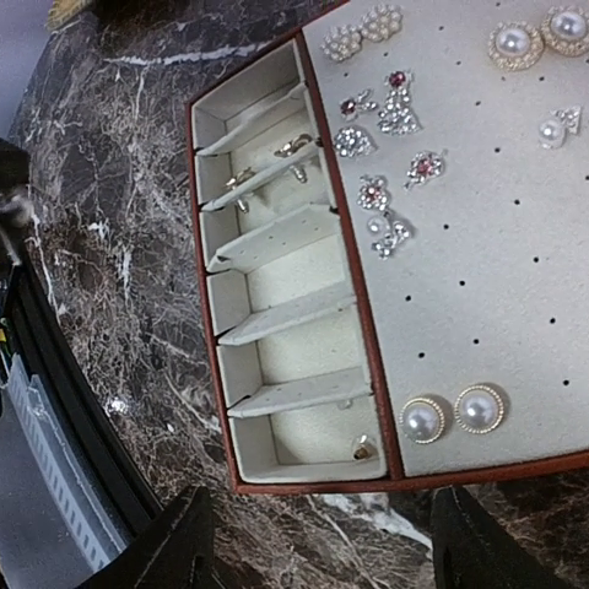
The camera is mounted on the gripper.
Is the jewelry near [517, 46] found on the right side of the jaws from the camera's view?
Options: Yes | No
Yes
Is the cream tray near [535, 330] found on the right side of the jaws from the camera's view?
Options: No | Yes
Yes
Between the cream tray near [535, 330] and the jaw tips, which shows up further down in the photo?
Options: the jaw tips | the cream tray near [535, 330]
the jaw tips
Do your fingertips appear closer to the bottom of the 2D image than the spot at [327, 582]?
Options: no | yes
no
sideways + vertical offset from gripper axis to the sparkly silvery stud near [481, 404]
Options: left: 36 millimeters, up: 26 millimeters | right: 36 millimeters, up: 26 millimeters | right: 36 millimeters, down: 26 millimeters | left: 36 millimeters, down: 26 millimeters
right: 36 millimeters, up: 26 millimeters
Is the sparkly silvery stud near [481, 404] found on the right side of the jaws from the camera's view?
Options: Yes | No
Yes
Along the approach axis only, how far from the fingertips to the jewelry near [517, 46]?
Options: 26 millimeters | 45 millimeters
45 millimeters
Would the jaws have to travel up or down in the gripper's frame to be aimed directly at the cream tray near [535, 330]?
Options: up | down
up
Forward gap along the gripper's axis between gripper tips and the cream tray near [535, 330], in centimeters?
1.2 centimeters
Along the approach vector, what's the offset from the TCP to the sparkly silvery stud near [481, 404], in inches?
0.3 inches
